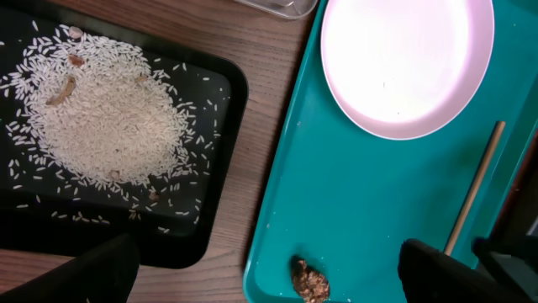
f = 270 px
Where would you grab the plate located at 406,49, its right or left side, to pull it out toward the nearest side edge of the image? right
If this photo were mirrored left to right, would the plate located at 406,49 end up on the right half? no
